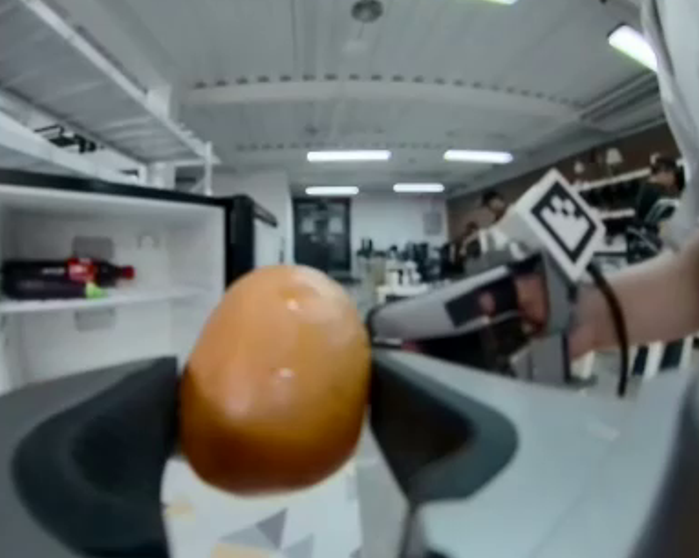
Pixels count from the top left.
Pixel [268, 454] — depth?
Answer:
7.0 centimetres.
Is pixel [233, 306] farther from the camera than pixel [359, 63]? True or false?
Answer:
False.
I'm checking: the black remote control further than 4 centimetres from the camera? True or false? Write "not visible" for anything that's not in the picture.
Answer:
not visible
